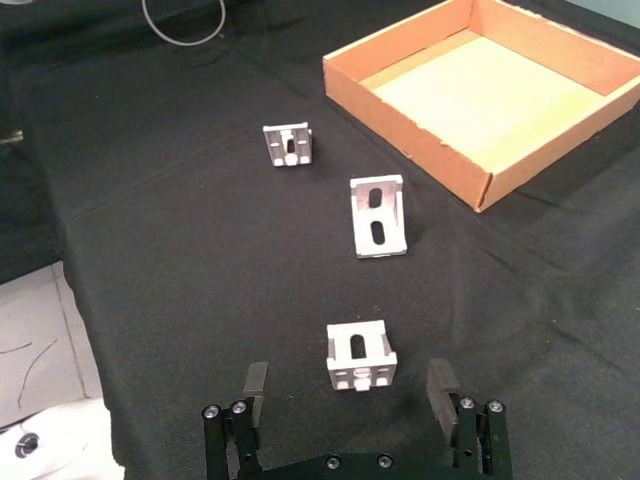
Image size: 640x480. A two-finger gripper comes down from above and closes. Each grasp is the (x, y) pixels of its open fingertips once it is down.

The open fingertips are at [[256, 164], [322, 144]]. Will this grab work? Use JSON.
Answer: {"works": true}

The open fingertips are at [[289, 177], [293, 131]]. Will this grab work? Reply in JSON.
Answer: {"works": true}

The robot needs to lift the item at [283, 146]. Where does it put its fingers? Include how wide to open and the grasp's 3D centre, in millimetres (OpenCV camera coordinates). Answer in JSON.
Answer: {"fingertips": [[257, 167], [323, 145]], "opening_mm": 59, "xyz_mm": [-24, -71, 331]}

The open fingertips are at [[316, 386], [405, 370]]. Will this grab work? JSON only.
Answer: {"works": true}

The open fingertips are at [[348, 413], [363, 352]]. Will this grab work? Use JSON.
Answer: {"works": true}

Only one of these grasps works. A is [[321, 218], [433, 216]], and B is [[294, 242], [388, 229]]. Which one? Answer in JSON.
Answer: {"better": "A", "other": "misses"}

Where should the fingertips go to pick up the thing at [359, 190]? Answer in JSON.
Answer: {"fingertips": [[331, 223], [422, 208]]}

